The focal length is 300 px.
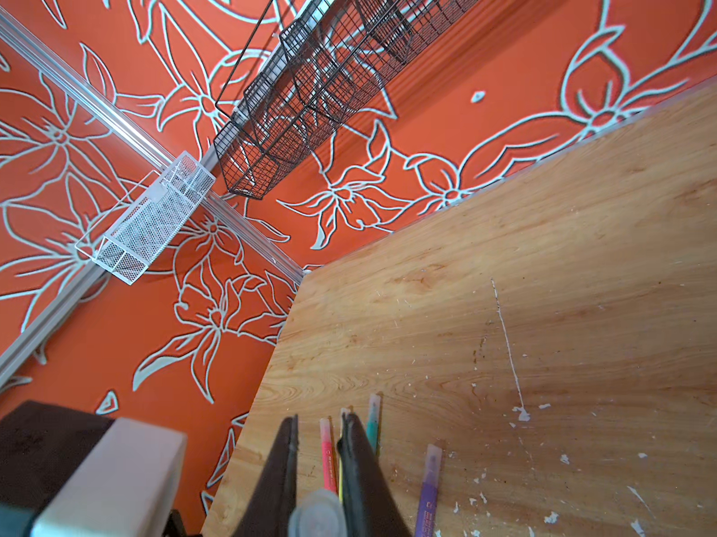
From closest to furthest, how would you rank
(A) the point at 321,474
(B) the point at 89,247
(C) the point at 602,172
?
1. (A) the point at 321,474
2. (C) the point at 602,172
3. (B) the point at 89,247

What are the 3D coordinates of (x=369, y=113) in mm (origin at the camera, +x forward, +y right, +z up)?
(546, 18, 263)

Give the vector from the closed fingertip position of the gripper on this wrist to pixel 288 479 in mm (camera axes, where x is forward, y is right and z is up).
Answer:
(-26, -3, 3)

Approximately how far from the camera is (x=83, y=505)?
0.059 m

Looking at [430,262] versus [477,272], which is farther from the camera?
[430,262]

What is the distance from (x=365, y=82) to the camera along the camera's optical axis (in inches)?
19.15

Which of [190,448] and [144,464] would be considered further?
[190,448]

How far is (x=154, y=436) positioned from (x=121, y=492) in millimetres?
15

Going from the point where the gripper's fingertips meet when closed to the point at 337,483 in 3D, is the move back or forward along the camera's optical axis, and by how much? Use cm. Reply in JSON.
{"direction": "back", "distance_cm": 2.4}

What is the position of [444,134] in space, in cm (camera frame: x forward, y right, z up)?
(54.7, 14.8, 22.2)

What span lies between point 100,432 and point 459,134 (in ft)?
1.927

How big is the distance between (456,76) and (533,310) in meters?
0.341

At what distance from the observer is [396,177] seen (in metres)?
0.628

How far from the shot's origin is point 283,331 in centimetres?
78.1

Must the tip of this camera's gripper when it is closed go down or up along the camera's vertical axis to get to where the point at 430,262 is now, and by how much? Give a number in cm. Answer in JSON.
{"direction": "up", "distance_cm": 5.9}

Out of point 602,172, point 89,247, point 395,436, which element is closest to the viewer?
point 395,436

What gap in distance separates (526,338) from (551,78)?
13.81 inches

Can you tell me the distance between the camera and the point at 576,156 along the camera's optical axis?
1.556 feet

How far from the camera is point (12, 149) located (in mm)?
501

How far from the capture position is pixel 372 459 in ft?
0.243

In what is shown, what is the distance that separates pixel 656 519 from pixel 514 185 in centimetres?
40.7

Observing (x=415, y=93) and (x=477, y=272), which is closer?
(x=477, y=272)

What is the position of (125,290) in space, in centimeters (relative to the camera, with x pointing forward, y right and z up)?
(58.8, -49.8, -4.4)

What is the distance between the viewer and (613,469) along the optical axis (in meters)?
0.267

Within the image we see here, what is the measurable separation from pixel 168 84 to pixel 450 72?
0.547 m

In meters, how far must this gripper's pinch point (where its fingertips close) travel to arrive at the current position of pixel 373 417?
0.366

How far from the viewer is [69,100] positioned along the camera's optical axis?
593 mm
